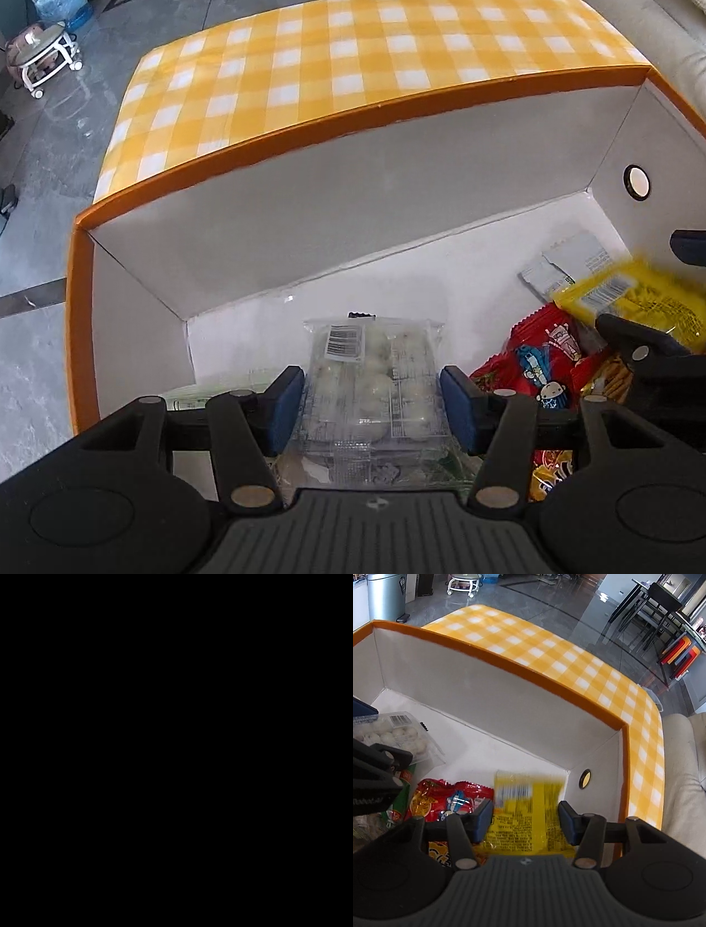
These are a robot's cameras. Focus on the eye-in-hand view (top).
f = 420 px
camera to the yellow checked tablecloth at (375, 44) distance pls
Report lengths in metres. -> approximately 0.349 metres
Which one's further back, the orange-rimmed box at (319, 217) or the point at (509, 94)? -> the orange-rimmed box at (319, 217)
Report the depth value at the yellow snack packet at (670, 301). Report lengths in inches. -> approximately 6.1 inches
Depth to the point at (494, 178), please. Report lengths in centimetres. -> approximately 21.3 centimetres
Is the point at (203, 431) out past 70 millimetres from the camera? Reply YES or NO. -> YES
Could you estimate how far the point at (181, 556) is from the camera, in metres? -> approximately 0.046 metres
